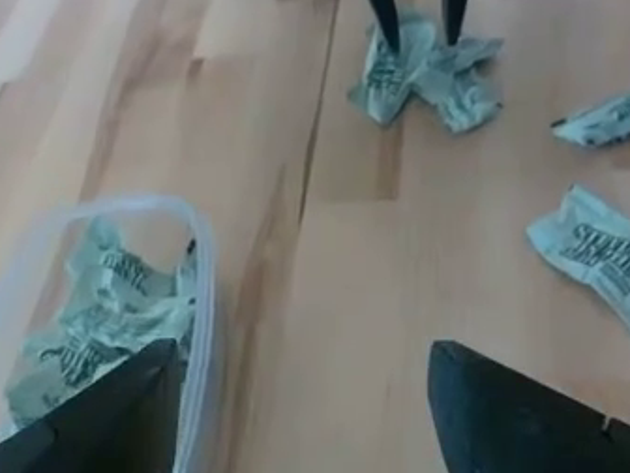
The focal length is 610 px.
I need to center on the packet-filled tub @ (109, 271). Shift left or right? left
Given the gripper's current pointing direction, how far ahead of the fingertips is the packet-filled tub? Still 0.132 m.
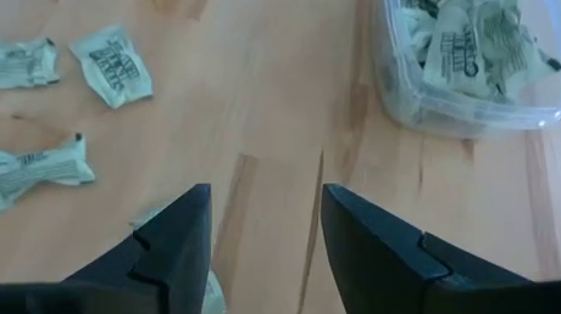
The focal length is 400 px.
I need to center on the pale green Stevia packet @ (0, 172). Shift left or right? left
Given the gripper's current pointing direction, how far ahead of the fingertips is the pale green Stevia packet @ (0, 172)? Still 0.069 m.
